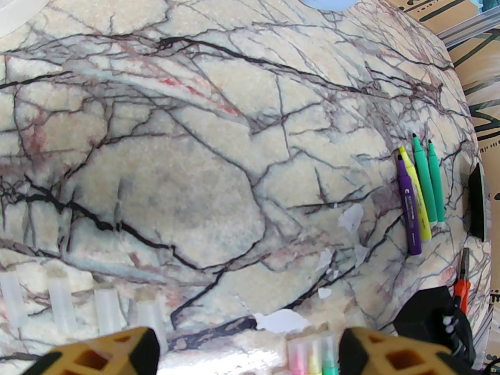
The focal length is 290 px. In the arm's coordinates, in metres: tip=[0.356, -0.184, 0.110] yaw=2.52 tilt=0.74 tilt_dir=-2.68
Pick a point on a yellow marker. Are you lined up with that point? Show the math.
Yellow marker: pixel (421, 209)
Where the gripper would land if lowered straight down: (176, 292)
Error right in the picture ≈ 0.276 m
Error up in the picture ≈ 0.068 m
Picture right, in the arm's axes = (cos(yaw), sin(yaw)) = (cos(2.52), sin(2.52)) = (-0.813, 0.582)
Picture up, in the arm's axes = (-sin(yaw), cos(yaw)) = (-0.582, -0.813)
Move = error right × picture right + error up × picture up = 0.276 × (-0.813, 0.582) + 0.068 × (-0.582, -0.813) = (-0.264, 0.105) m
Target = tip + move = (0.356, -0.184) + (-0.264, 0.105) = (0.092, -0.079) m
Length of the move = √((-0.264)² + 0.105²) = 0.284 m
Lined up (within 0.02 m)? 0.284 ≥ 0.02, so no
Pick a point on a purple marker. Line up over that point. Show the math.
Purple marker: pixel (406, 187)
Where the gripper would land if lowered straight down: (176, 292)
Error right in the picture ≈ 0.246 m
Error up in the picture ≈ 0.091 m
Picture right, in the arm's axes = (cos(yaw), sin(yaw)) = (cos(2.52), sin(2.52)) = (-0.813, 0.582)
Picture up, in the arm's axes = (-sin(yaw), cos(yaw)) = (-0.582, -0.813)
Move = error right × picture right + error up × picture up = 0.246 × (-0.813, 0.582) + 0.091 × (-0.582, -0.813) = (-0.253, 0.069) m
Target = tip + move = (0.356, -0.184) + (-0.253, 0.069) = (0.103, -0.115) m
Length of the move = √((-0.253)² + 0.069²) = 0.262 m
Lined up to begin with (within 0.02 m)? 0.262 ≥ 0.02, so no
